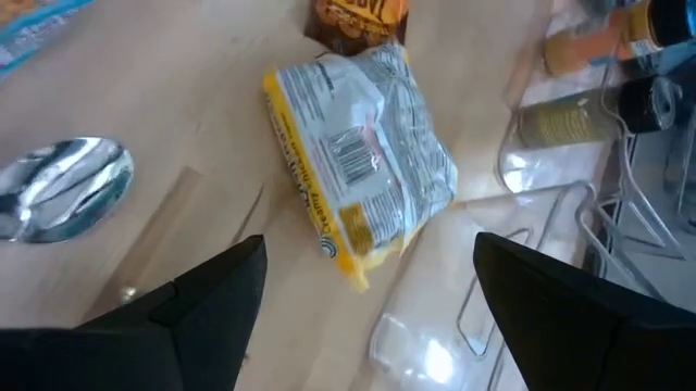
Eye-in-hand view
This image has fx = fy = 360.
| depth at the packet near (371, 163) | 205 mm |
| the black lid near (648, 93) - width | 41 mm |
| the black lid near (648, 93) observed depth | 260 mm |
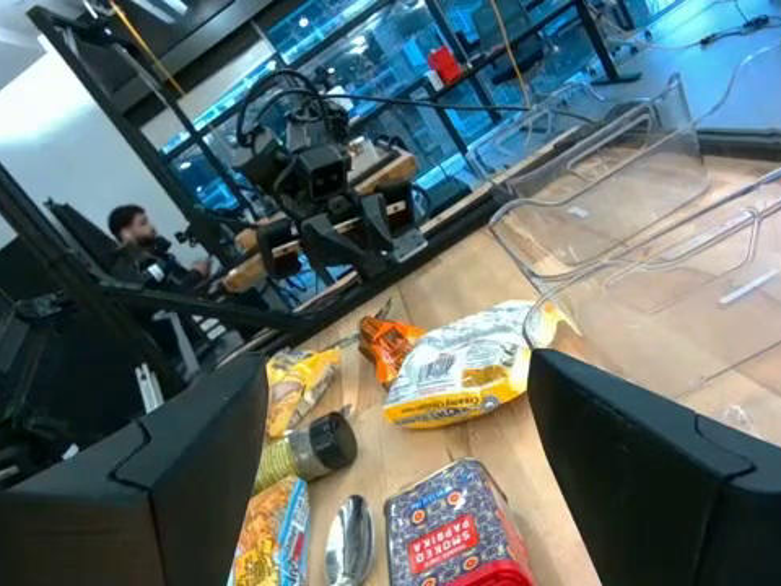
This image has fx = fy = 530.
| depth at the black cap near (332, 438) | 438 mm |
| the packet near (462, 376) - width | 125 mm |
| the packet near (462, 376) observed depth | 388 mm |
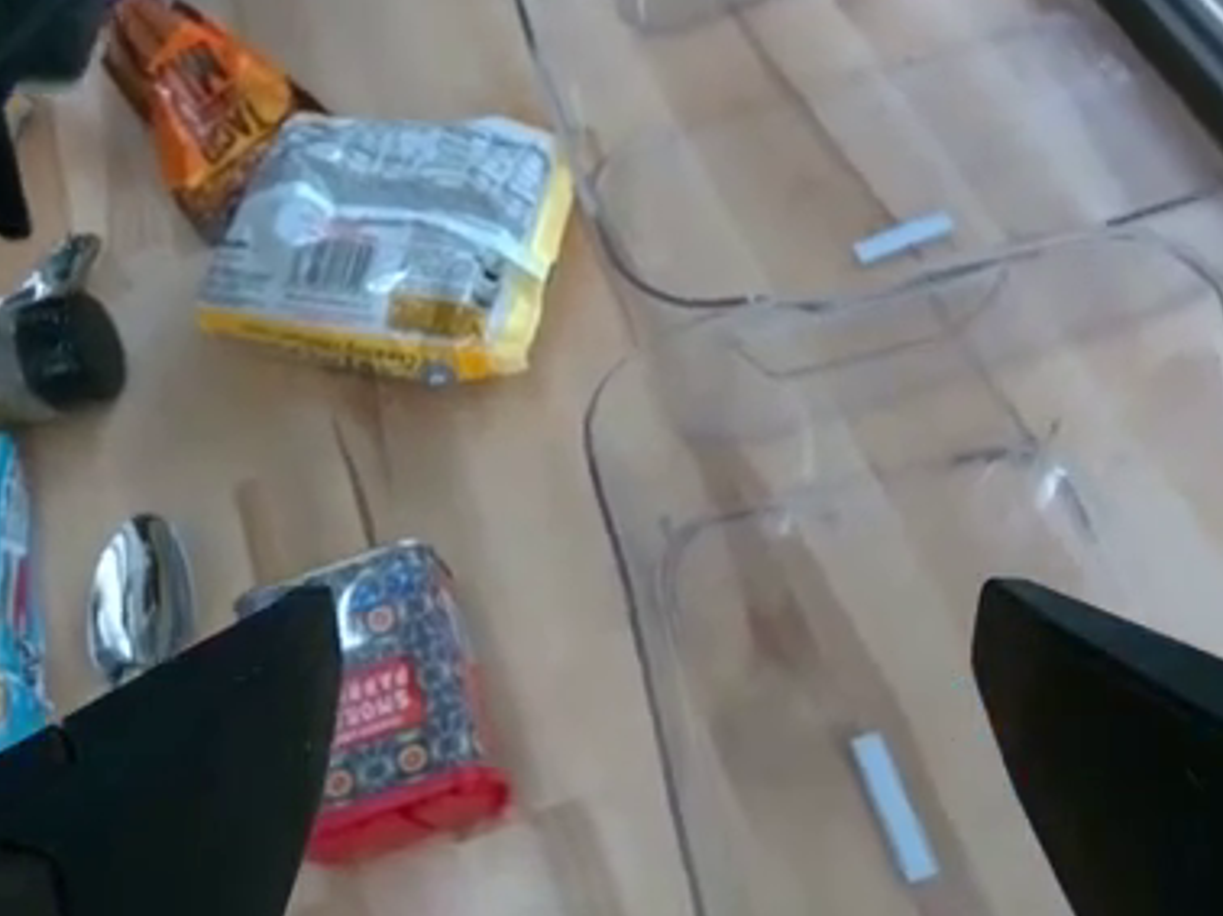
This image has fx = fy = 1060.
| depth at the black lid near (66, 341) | 395 mm |
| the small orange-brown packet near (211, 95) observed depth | 466 mm |
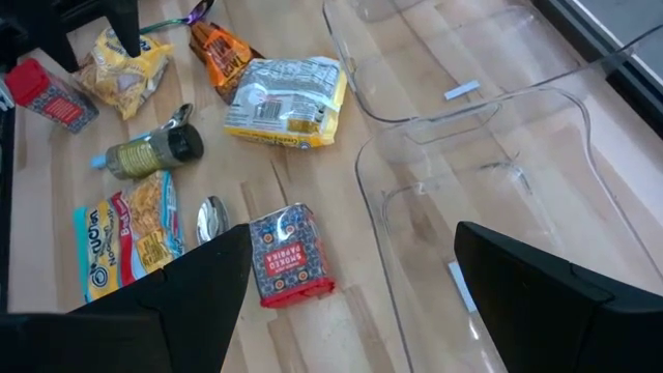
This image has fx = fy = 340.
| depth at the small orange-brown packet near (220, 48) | 451 mm |
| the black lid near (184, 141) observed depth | 389 mm |
